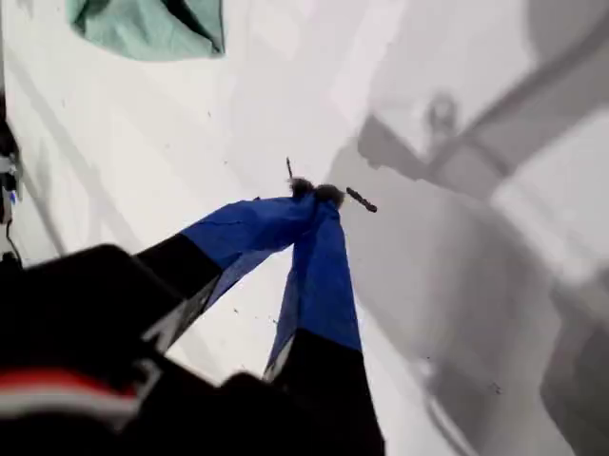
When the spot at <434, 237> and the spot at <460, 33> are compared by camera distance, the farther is the spot at <434, 237>.
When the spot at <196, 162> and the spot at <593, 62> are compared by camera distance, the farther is the spot at <196, 162>.
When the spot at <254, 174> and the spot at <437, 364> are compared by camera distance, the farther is the spot at <254, 174>.
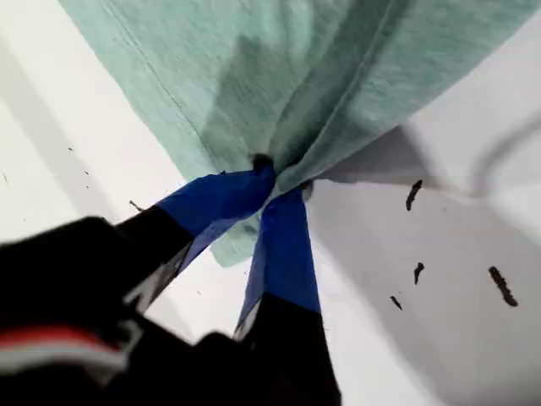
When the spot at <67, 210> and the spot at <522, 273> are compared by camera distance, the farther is the spot at <67, 210>.
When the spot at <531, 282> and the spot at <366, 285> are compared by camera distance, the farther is the spot at <366, 285>.
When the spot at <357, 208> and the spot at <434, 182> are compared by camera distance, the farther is the spot at <357, 208>.
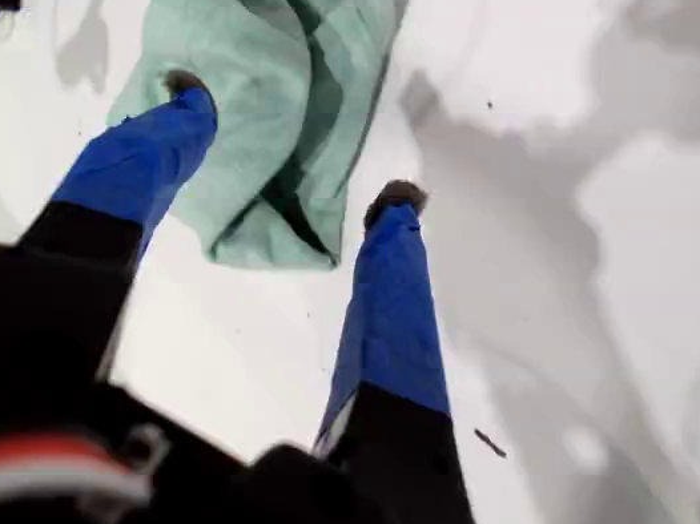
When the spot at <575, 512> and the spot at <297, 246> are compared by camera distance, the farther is the spot at <297, 246>.
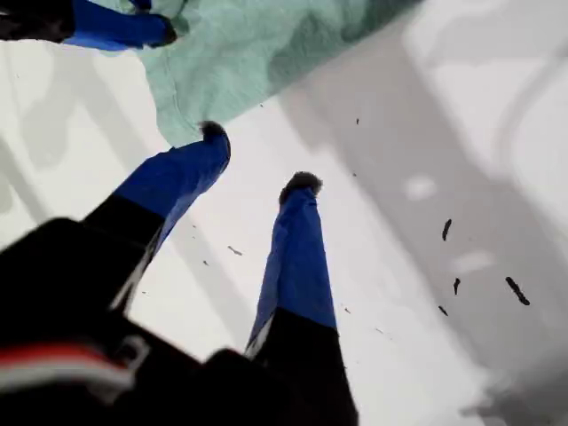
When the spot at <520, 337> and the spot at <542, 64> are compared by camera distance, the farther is the spot at <520, 337>.
